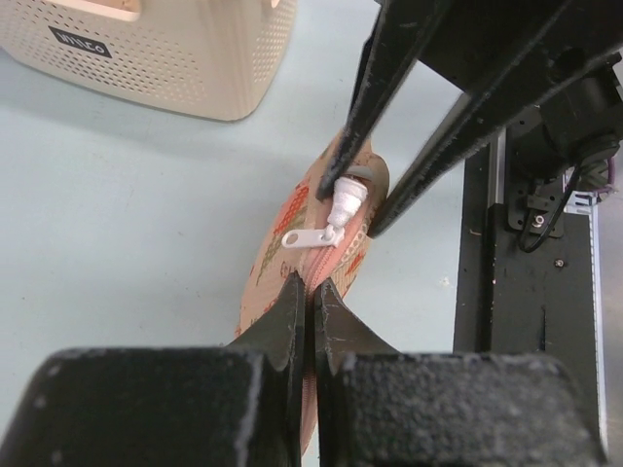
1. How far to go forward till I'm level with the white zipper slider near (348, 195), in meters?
0.020 meters
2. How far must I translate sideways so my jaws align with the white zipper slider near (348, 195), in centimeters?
1.4 centimeters right
